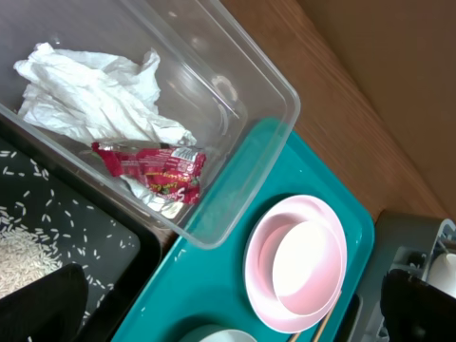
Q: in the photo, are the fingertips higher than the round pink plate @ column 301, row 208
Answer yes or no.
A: No.
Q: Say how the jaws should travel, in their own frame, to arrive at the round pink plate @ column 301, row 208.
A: 92 millimeters right; 166 millimeters down; 299 millimeters forward.
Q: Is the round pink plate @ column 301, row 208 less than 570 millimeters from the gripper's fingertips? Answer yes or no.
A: Yes.
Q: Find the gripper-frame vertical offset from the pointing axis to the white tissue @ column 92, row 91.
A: 17 millimeters up.
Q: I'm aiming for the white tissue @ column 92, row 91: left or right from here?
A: Left.
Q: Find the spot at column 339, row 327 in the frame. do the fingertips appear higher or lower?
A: Higher.
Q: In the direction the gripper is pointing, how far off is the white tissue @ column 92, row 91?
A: 203 millimeters.
